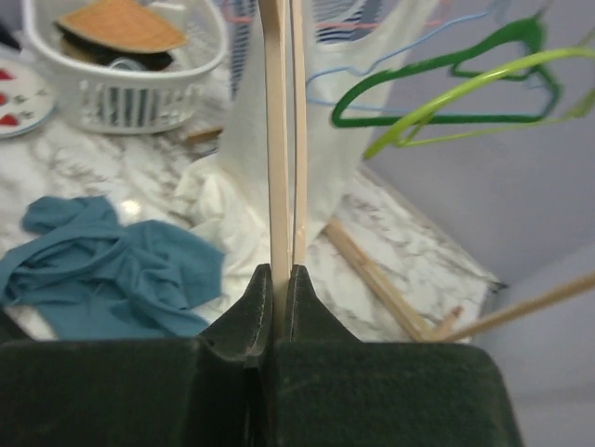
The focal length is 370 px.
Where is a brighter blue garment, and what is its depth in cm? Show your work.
Pixel: (104, 279)
Edges: (24, 244), (191, 312)
Size in the image = √((191 − 24)² + (312 − 244)²) = 180 px
Actual size ≈ 23.4 cm
Depth = focal length × actual size / size in the image = 370 × 23.4 / 180 = 48.1 cm
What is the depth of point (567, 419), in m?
0.505
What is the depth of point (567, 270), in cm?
73.5
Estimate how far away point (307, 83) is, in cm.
54.4
